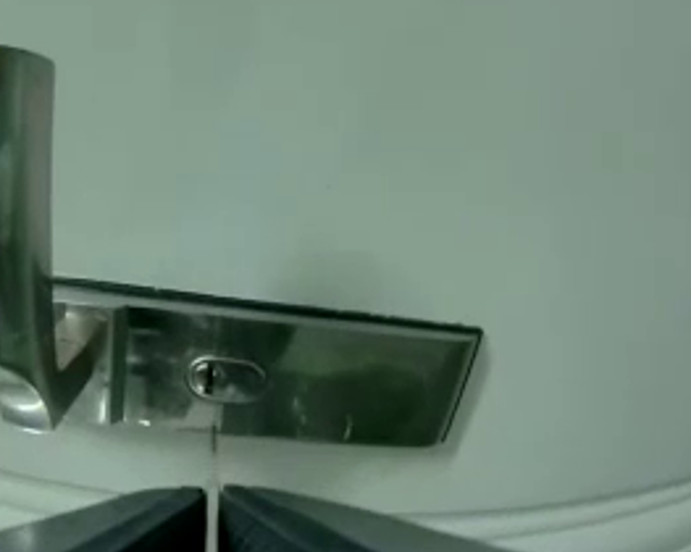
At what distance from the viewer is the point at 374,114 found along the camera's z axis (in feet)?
0.581

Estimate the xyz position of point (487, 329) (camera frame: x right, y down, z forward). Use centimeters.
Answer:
(7.8, 2.8, 22.2)

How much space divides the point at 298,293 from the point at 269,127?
7.6cm

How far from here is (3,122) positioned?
0.267 ft

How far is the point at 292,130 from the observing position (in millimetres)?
169

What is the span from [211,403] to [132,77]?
15.6 centimetres

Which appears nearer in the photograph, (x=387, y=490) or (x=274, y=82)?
(x=274, y=82)

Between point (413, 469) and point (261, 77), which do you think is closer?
point (261, 77)

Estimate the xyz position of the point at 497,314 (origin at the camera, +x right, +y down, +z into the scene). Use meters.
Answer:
(0.083, 0.020, 0.222)

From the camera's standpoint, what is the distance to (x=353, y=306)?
19.6cm

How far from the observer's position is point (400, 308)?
0.204 m

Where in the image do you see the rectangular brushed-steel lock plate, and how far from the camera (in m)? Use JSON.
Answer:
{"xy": [348, 377], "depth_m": 0.198}

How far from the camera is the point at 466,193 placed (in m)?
0.199

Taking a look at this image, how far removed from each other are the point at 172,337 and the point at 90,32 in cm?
14.3

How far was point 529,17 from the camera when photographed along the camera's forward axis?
0.188 m

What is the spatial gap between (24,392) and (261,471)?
143 millimetres

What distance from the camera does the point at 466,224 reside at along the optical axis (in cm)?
20.3

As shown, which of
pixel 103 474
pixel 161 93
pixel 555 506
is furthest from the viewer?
pixel 555 506
